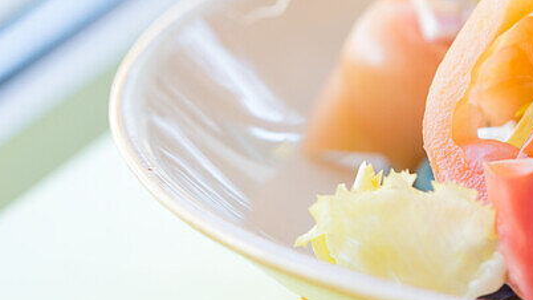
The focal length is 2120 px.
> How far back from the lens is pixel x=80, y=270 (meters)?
The distance between the lens and pixel x=80, y=270 is 0.476 m.
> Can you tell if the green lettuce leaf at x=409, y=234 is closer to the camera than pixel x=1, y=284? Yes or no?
yes
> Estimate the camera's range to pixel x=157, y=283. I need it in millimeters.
Pixel x=157, y=283 is at a depth of 468 mm.
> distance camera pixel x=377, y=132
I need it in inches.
From the viewpoint of this photo, pixel x=377, y=132 is 19.9 in away.
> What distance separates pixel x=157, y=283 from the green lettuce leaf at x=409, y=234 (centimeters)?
The segment joining pixel x=157, y=283 and the green lettuce leaf at x=409, y=234 has a length of 9.9 cm.
